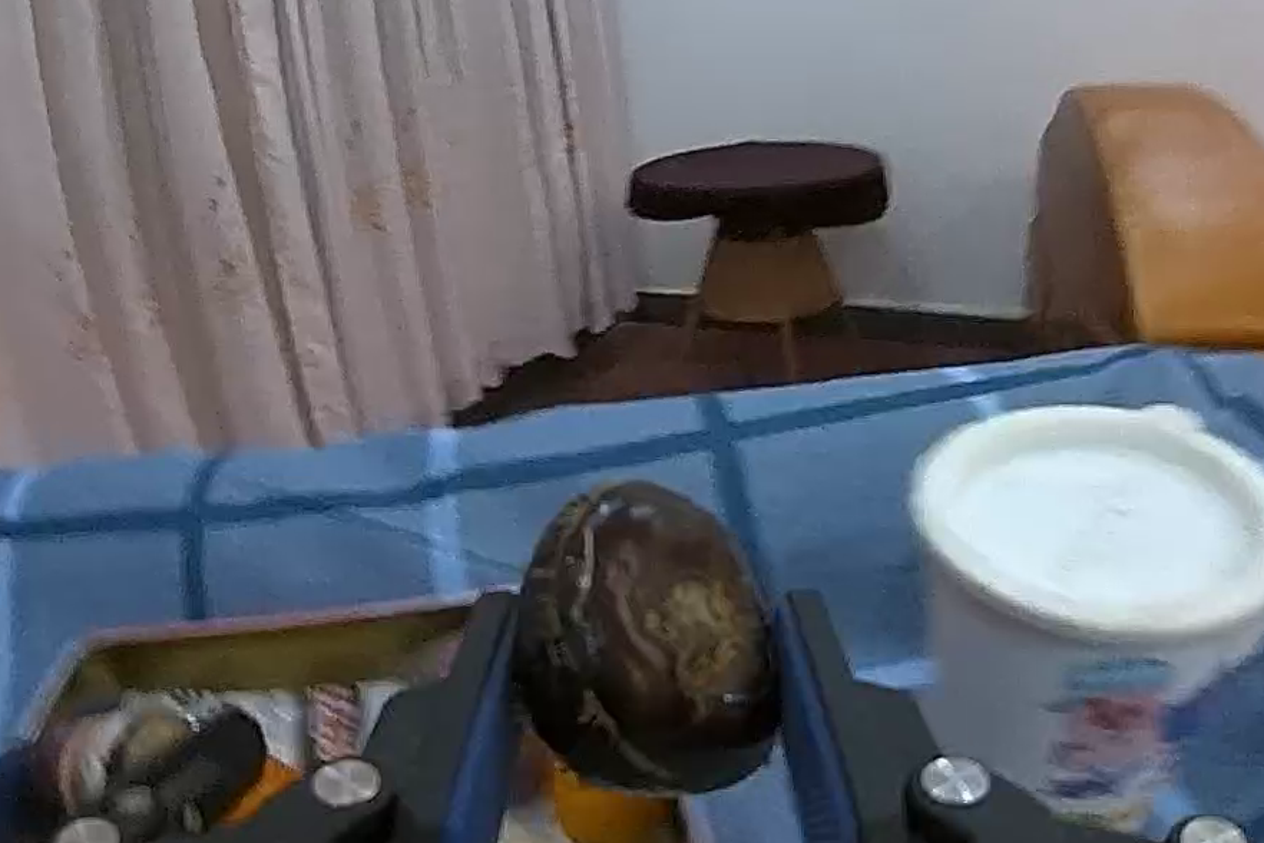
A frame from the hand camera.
object width the dark brown egg-shaped fruit seen at (649, 635): 3.2 cm
greater camera distance (the white cup seen at (1092, 605), the dark brown egg-shaped fruit seen at (649, 635)): the white cup
